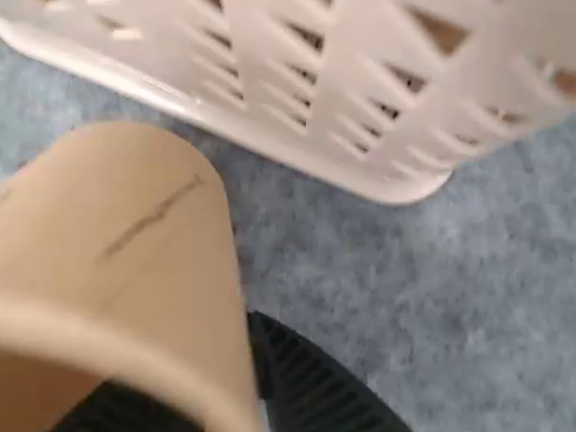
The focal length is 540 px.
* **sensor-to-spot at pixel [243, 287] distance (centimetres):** 16
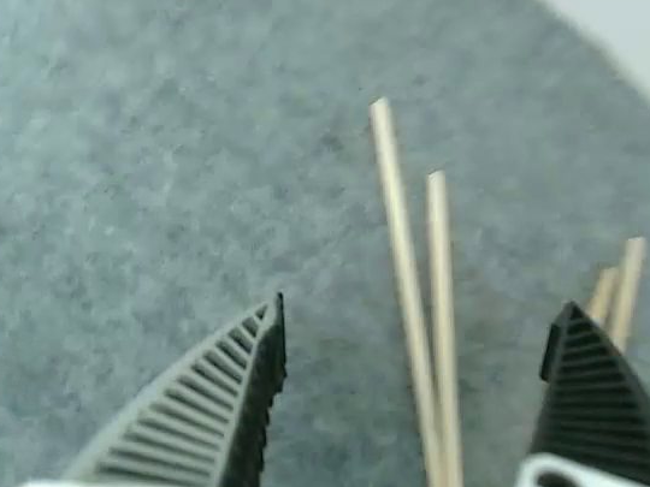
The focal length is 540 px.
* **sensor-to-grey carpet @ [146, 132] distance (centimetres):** 21
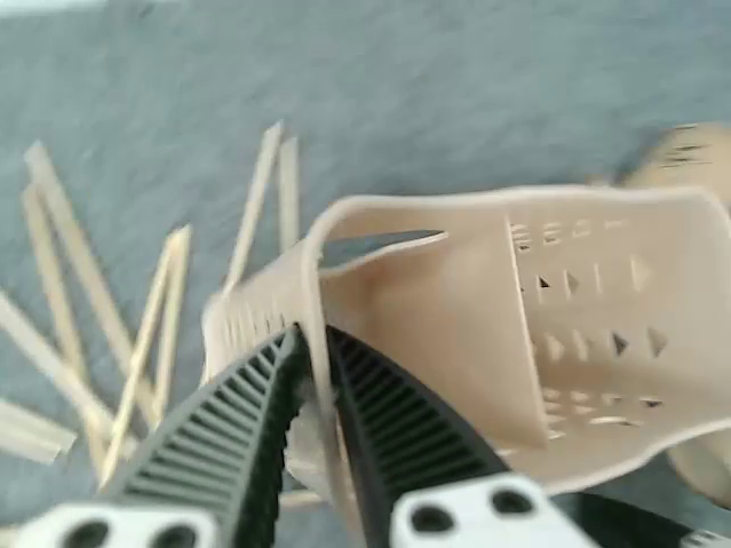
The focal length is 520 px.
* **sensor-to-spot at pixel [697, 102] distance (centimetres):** 46
